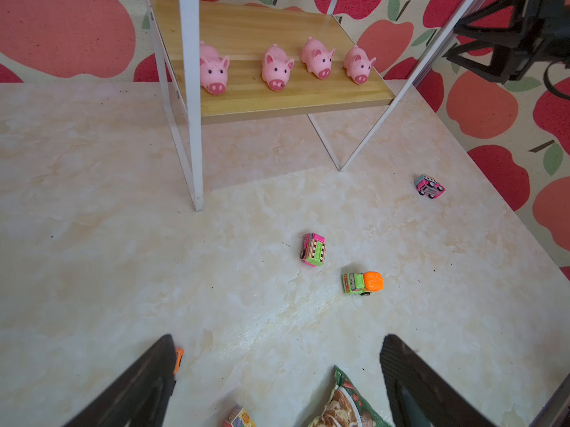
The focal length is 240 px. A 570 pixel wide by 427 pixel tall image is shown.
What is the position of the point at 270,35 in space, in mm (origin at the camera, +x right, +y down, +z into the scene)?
(-20, -230, 325)

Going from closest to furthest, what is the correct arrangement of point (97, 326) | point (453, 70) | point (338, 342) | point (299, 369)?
1. point (97, 326)
2. point (299, 369)
3. point (338, 342)
4. point (453, 70)

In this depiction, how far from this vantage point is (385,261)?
416mm

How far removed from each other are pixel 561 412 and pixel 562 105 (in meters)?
0.558

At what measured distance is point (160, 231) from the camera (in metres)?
0.326

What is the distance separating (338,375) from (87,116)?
0.507 meters

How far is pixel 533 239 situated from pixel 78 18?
0.963m

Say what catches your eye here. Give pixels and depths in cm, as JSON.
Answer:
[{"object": "pigs", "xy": [278, 68], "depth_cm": 25.6}]

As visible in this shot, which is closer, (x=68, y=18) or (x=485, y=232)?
(x=68, y=18)

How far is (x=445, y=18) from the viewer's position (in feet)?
2.118

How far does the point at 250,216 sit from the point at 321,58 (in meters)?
0.225

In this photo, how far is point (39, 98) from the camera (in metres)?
0.358

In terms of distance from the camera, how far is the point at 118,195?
330 mm

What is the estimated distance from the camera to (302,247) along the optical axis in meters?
0.380

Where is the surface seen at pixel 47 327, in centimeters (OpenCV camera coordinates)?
(-25.0, 11.3, 24.9)

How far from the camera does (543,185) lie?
589 mm

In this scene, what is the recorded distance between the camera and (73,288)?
270mm

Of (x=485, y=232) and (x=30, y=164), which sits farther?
(x=485, y=232)
